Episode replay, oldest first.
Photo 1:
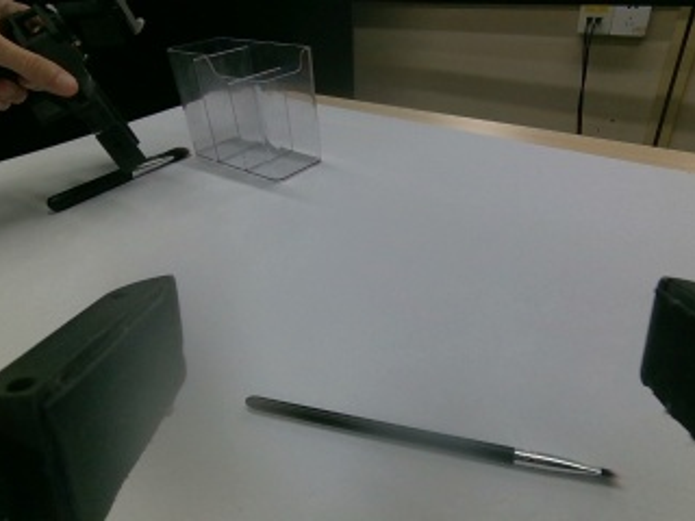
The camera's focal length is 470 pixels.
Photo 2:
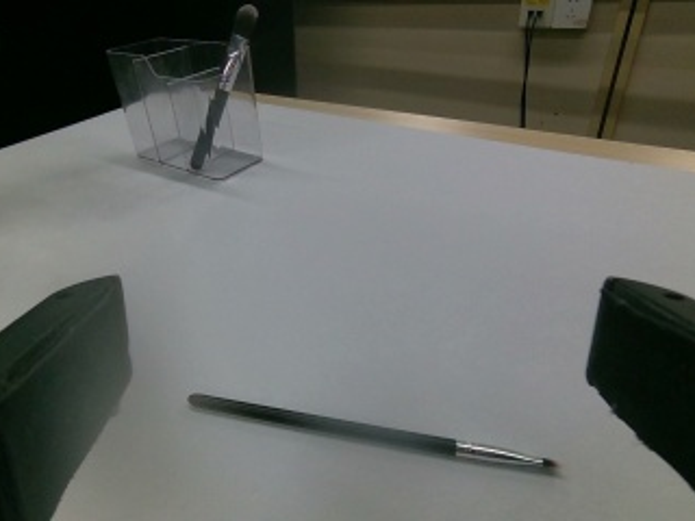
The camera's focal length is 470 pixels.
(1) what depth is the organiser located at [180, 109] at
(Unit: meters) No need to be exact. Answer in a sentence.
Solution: The camera is 0.38 m from the organiser located at [180, 109].
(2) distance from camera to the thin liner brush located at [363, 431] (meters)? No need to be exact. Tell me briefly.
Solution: Somewhere near 0.19 m.
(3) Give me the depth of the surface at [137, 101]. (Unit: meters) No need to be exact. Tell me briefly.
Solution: Estimated at 0.41 m.
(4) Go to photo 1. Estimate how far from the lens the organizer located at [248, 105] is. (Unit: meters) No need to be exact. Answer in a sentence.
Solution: It's roughly 0.38 m from the lens.
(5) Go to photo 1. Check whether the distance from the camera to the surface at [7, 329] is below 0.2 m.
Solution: No
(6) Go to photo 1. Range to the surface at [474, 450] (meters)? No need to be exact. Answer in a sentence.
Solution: That's 0.18 m.
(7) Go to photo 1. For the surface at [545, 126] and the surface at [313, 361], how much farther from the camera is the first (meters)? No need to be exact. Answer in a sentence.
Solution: That's about 1.23 m.
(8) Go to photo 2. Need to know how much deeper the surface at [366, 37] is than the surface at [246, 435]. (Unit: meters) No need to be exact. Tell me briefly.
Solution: 1.40 m behind.
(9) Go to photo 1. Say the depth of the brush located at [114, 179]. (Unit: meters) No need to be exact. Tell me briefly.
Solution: Depth: 0.43 m.
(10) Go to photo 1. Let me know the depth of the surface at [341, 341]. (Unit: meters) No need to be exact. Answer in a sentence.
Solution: It's 0.24 m away.
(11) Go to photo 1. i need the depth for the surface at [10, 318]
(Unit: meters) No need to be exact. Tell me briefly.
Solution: Looks like 0.28 m.
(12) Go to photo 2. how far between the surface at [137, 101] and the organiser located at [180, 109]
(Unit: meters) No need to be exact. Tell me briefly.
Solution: Around 0.06 m.
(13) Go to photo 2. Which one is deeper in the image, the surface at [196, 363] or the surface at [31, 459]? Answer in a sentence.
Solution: The surface at [196, 363] is the farther one.
